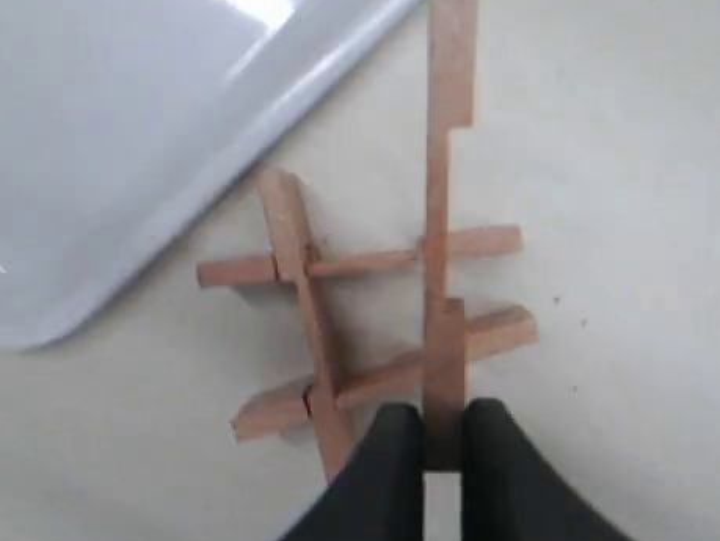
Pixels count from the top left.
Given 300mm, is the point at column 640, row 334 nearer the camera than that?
Yep.
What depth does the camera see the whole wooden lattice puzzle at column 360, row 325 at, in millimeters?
Around 206mm.
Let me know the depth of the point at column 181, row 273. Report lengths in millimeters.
Around 208mm.
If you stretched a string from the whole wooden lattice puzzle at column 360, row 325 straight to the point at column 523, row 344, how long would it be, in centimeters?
Around 4.4cm.
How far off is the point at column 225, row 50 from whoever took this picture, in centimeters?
Around 20.1cm.
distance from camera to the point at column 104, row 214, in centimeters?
Around 20.7cm.
